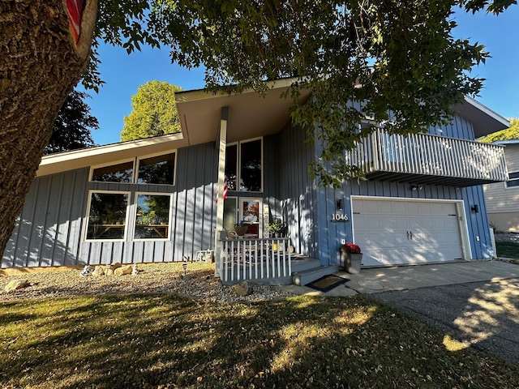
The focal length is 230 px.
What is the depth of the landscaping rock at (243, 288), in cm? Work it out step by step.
Opposite edges: (233, 288), (252, 288)
Physical size ~ 36.7 cm
Size in the image = 252 - 233 = 19 px
Depth = focal length * physical size / size in the image = 230 * 36.7 / 19 = 444.3 cm
